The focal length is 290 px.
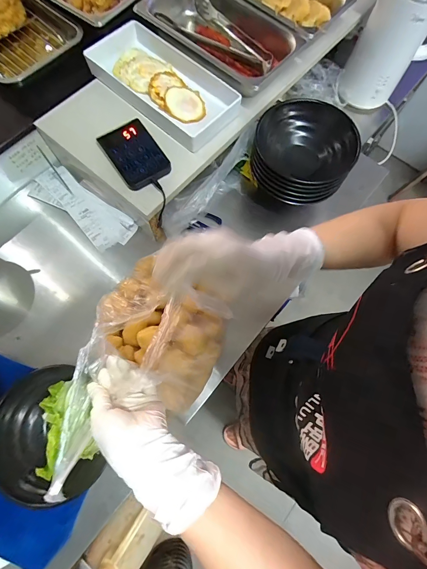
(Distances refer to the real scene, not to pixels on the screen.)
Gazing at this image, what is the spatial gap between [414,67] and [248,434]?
1089 millimetres

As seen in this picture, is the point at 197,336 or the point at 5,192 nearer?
the point at 197,336

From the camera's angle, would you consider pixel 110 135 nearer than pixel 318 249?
No

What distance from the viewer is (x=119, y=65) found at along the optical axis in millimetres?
572

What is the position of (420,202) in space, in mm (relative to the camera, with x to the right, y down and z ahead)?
(253, -101, 349)

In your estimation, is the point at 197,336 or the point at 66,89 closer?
the point at 197,336

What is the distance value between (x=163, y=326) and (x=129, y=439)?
13.1 cm

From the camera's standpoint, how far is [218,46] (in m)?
0.553

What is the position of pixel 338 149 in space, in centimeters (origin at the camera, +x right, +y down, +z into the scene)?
(23.9, -25.9, 54.9)

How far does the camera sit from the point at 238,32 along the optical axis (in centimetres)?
56.2

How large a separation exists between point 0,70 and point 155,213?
1.455 feet

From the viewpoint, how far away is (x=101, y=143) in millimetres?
530

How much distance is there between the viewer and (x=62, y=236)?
72.9 cm

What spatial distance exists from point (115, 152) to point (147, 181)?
0.265 feet

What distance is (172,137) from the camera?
0.551 metres

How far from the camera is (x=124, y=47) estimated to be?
60.2 centimetres

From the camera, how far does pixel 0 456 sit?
0.432 meters

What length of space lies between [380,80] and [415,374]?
33.91 inches

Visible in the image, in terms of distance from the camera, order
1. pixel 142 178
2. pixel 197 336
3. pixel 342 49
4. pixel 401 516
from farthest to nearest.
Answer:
pixel 342 49, pixel 142 178, pixel 197 336, pixel 401 516

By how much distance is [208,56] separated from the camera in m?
0.537

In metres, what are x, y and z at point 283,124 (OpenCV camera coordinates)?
(0.139, -0.318, 0.569)

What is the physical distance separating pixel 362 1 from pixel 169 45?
1.429 feet

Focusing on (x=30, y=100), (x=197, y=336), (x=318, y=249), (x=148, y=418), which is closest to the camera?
(x=148, y=418)
